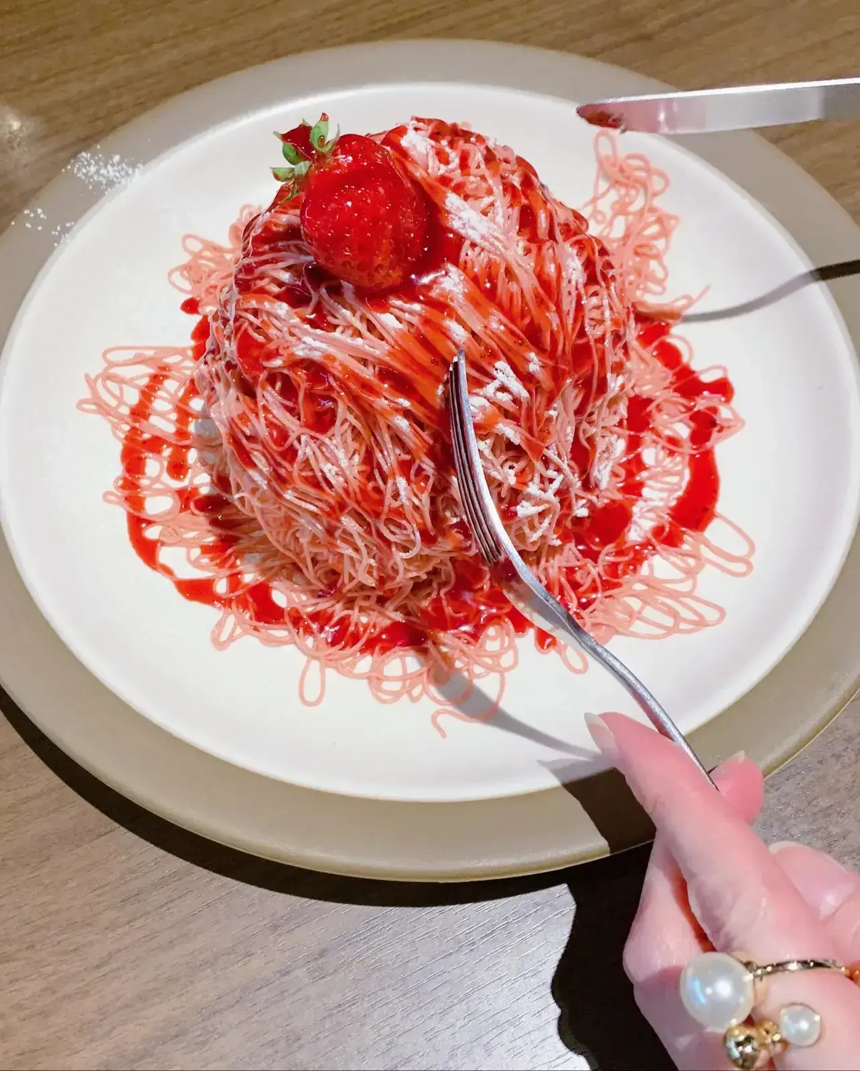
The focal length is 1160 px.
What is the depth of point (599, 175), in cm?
40.2
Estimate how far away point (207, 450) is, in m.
0.368
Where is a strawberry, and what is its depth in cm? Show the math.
Position in the image: (354, 207)
Opposite edges: (296, 128), (408, 276)
Apparent size = √((408 − 296)² + (276 − 128)²) = 186 px
Actual size ≈ 4.5 cm
Depth = focal length × actual size / apparent size = 1160 × 4.5 / 186 = 28.1 cm
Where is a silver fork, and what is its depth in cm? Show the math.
Position in the image: (521, 572)
Opposite edges: (451, 367), (708, 778)
Apparent size = √((708 − 451)² + (778 − 367)²) = 485 px
Actual size ≈ 12.5 cm
Depth = focal length × actual size / apparent size = 1160 × 12.5 / 485 = 29.9 cm
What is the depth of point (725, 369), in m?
0.368
